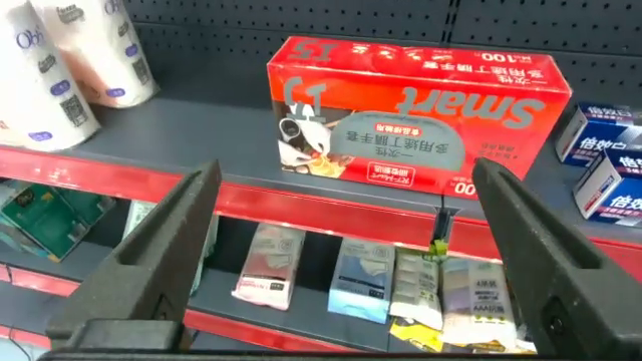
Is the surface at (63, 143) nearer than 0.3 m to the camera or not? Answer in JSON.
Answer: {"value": false}
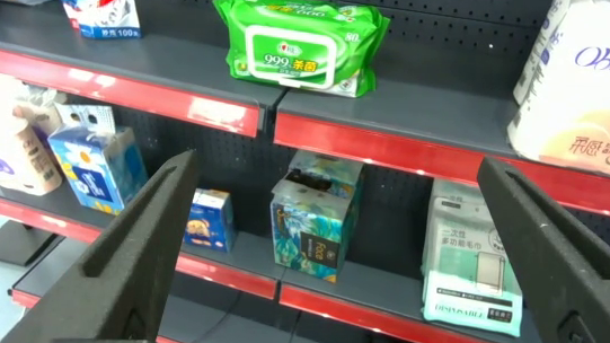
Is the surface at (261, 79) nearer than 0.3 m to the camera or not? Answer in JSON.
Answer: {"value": false}
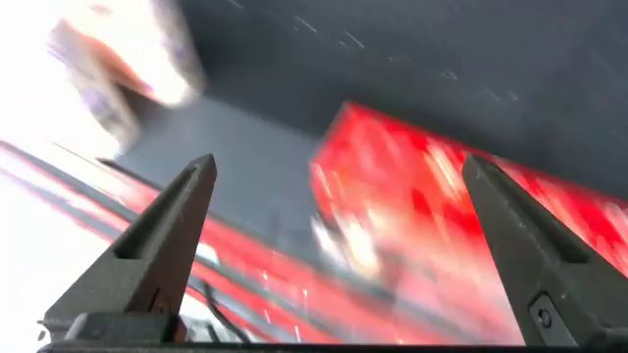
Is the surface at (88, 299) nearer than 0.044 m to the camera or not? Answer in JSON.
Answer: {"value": false}
